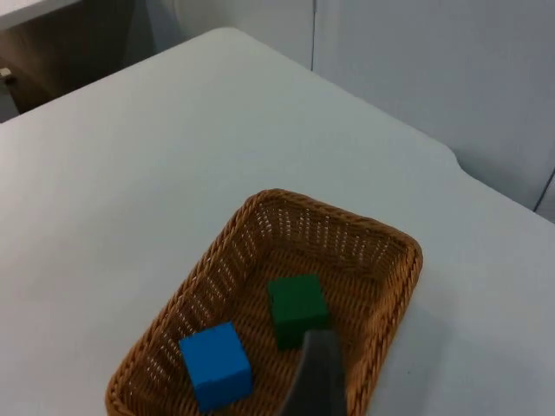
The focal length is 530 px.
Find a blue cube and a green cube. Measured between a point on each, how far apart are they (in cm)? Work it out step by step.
Blue cube: at (215, 365), depth ≈ 45.0 cm
Green cube: at (297, 308), depth ≈ 48.8 cm
Gap in the image plane ≈ 8.2 cm
Depth gap = 48.8 - 45.0 = 3.8 cm
Distance = √(gap in the image plane² + depth gap²) = √(8.2² + 3.8²) = 9.0 cm
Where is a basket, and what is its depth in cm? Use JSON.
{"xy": [390, 287], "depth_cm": 53.6}
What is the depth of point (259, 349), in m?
0.52
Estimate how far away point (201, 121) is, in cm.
78.5
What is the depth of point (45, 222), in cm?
64.8
